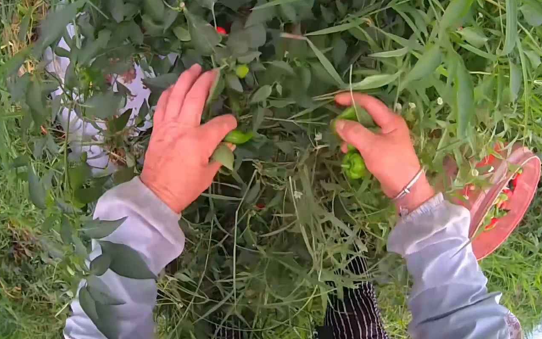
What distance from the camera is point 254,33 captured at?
25.3cm

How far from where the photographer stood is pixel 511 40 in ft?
0.26

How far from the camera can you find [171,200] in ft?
0.80

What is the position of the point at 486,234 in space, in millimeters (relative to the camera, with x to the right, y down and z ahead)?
(605, 206, 537)

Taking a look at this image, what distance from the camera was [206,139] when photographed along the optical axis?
0.25 metres

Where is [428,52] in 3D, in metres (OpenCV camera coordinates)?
(0.100, -0.073, 0.131)

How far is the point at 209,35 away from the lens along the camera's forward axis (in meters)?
0.21

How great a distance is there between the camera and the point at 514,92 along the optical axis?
187 millimetres

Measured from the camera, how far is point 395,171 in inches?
9.55

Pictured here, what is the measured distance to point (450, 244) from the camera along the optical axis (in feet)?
0.70

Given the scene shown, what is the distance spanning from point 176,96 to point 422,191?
27.4 cm

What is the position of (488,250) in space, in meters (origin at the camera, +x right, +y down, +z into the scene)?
(0.594, 0.248, 0.512)

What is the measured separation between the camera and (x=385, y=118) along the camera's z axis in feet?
0.87

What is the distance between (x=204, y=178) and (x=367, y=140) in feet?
0.56
